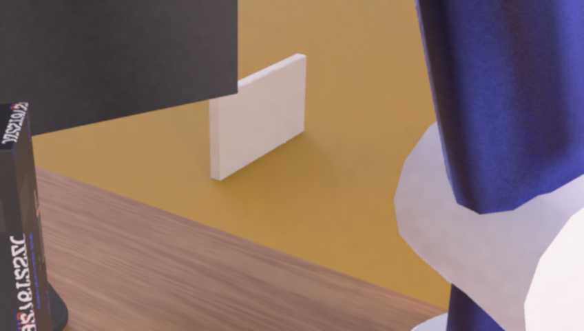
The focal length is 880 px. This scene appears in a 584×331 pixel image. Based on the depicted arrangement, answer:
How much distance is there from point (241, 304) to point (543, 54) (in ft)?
1.08

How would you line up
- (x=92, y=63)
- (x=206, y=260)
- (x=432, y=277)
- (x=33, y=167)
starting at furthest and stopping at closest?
(x=432, y=277) → (x=206, y=260) → (x=92, y=63) → (x=33, y=167)

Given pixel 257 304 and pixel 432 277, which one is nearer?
pixel 257 304

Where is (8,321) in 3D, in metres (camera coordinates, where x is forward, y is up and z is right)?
(0.460, -0.081, -0.148)

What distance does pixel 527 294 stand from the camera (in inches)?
15.92

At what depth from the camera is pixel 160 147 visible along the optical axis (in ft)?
9.51

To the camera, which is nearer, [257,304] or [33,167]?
[33,167]

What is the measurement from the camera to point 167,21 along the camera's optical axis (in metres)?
0.64

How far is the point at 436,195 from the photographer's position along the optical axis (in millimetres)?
465

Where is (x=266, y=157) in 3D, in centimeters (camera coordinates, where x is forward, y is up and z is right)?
(284.2, 2.6, -8.1)

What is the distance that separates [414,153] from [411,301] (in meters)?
0.19

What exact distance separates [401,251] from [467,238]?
1899mm

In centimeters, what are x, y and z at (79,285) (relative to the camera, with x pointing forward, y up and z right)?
(65.1, -8.8, -15.7)

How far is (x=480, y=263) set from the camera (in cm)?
43.3

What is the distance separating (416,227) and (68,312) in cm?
27.2

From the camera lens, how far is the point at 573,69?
1.260 ft

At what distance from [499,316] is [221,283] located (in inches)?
10.76

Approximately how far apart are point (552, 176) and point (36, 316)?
0.28m

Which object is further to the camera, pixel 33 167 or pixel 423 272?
pixel 423 272

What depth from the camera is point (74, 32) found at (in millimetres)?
605

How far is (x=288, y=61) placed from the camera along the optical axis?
285.7 centimetres

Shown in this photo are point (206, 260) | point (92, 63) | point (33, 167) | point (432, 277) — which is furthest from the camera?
point (432, 277)

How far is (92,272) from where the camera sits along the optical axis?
0.67 meters
